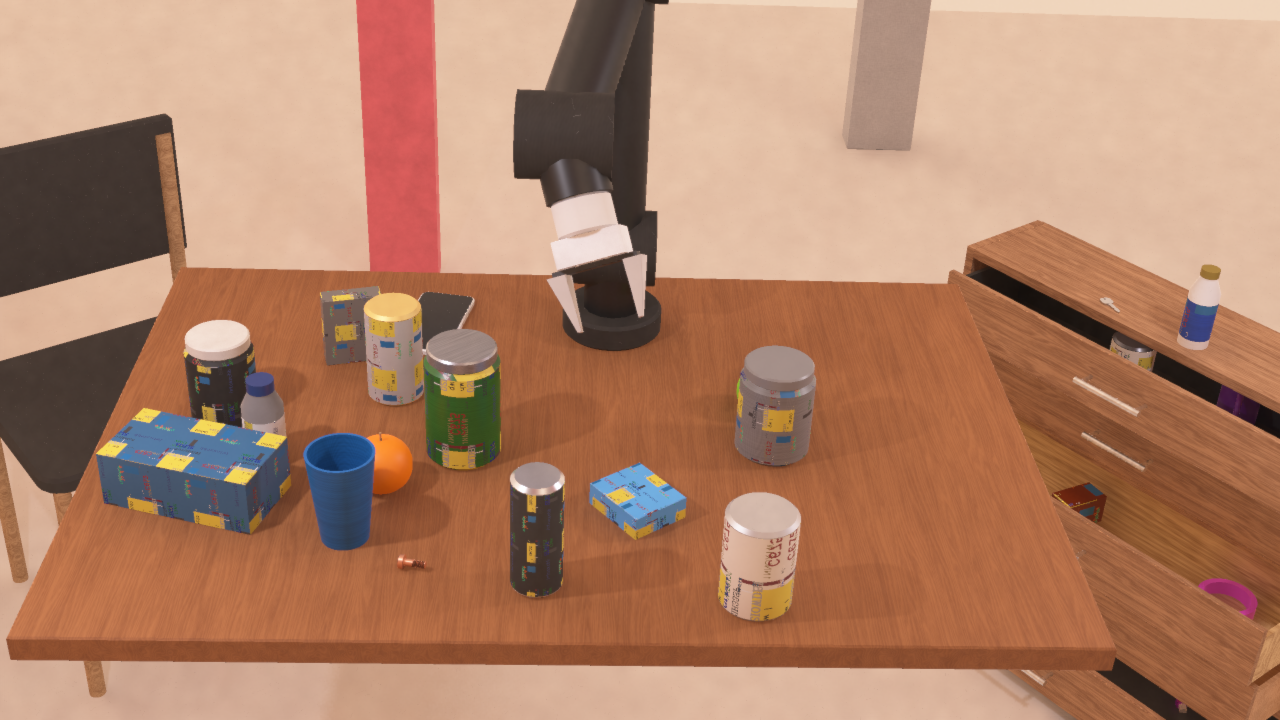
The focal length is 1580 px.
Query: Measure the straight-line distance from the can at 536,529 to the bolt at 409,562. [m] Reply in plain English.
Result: Straight line: 0.16 m.
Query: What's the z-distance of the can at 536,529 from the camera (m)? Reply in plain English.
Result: Around 1.53 m.
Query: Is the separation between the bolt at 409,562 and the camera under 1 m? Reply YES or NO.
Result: NO
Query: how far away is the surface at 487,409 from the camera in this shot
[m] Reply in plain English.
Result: That's 1.73 m.
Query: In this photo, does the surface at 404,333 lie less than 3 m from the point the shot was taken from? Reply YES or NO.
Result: YES
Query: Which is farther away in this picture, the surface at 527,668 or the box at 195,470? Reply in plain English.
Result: It's the surface at 527,668.
